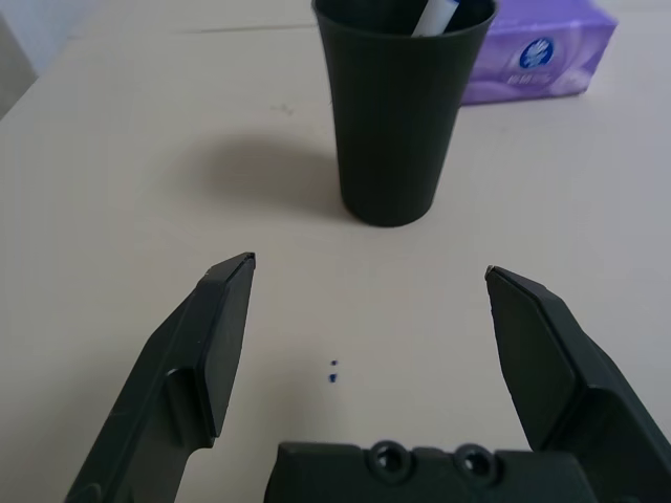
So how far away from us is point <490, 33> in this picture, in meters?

0.302

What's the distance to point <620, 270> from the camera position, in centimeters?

23.7

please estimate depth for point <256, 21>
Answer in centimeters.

48.0

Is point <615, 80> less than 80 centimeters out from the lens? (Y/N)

Y

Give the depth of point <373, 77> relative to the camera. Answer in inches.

7.1

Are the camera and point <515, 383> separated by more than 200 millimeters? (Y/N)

N

